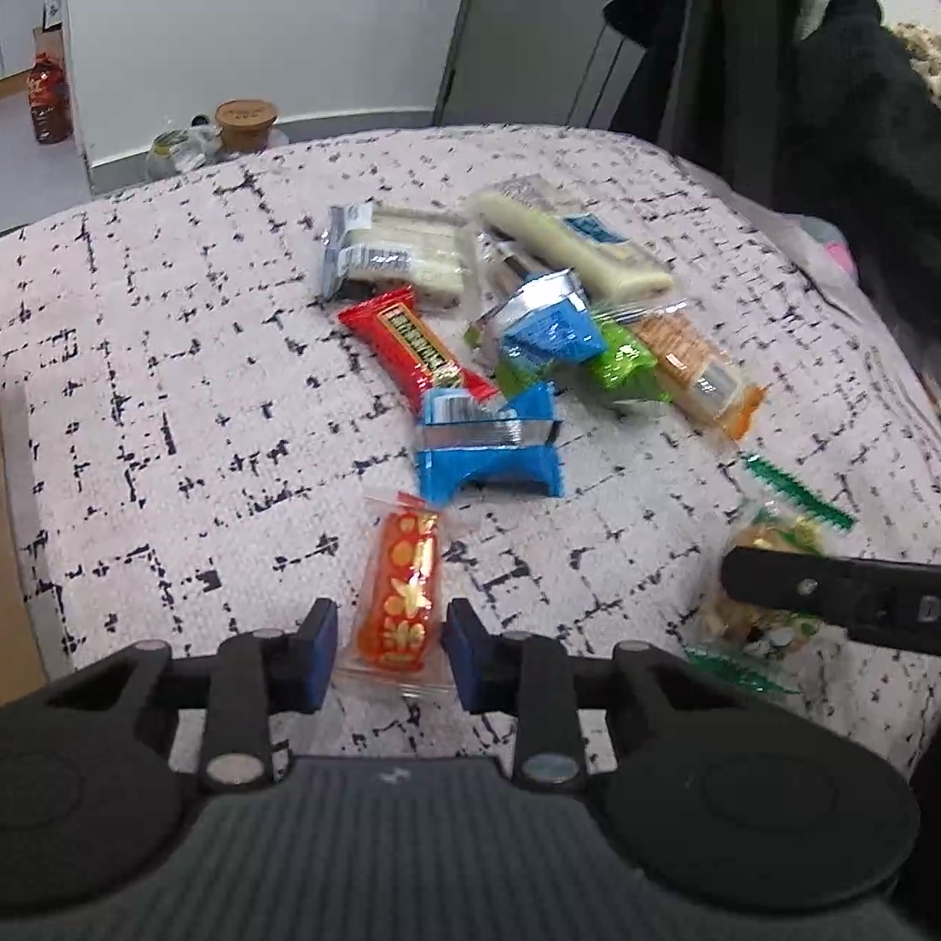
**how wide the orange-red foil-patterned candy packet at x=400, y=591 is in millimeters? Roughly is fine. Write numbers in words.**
nineteen millimetres

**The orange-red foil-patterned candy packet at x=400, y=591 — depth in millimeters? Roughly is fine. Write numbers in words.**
one hundred fifty-two millimetres

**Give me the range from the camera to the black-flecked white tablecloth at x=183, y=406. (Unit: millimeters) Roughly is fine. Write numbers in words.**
two hundred eight millimetres

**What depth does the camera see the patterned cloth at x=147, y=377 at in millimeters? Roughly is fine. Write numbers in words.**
two hundred twelve millimetres

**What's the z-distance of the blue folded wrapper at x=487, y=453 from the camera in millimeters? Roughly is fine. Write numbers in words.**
one hundred eighty-eight millimetres

